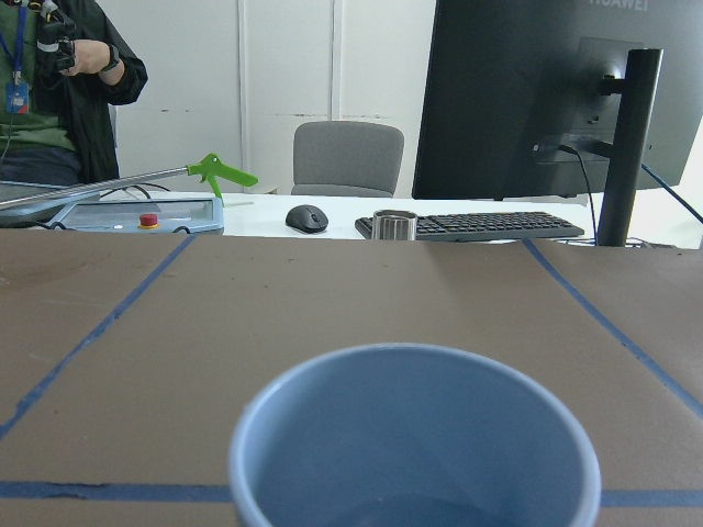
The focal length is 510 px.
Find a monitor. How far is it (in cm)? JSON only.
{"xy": [531, 77], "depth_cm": 65.4}
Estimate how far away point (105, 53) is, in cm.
150.6
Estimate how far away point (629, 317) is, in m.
0.432
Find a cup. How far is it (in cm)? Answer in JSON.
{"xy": [379, 434], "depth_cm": 16.6}
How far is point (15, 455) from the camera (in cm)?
25.2
